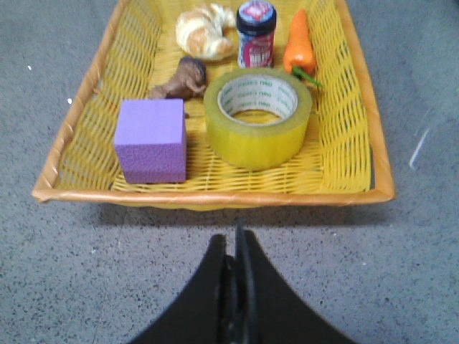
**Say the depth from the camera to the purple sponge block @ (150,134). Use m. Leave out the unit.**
0.31

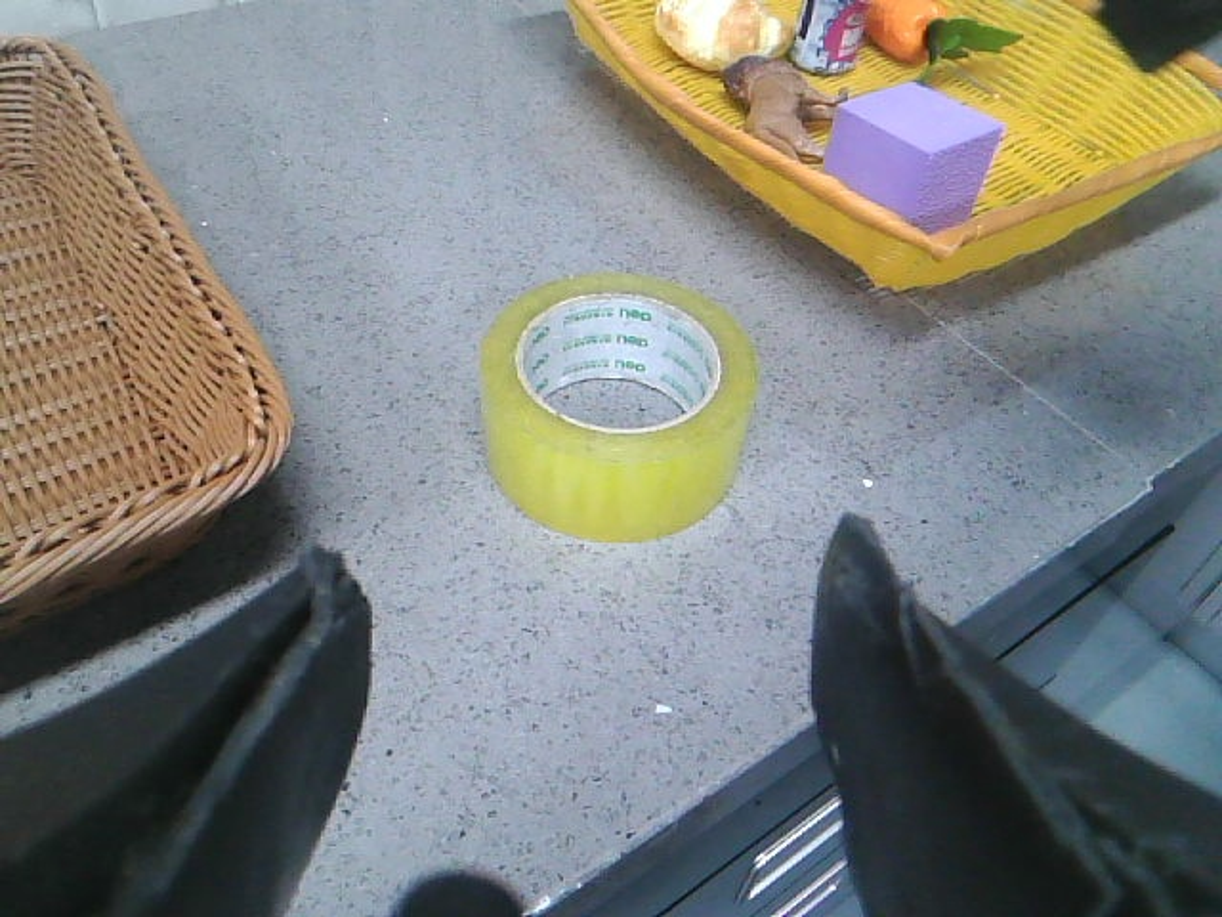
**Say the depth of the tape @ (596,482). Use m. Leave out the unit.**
0.34

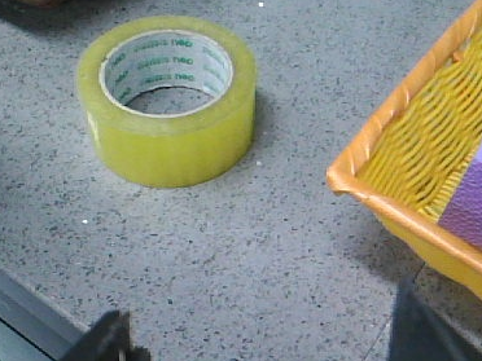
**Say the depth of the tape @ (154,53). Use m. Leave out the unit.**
0.43

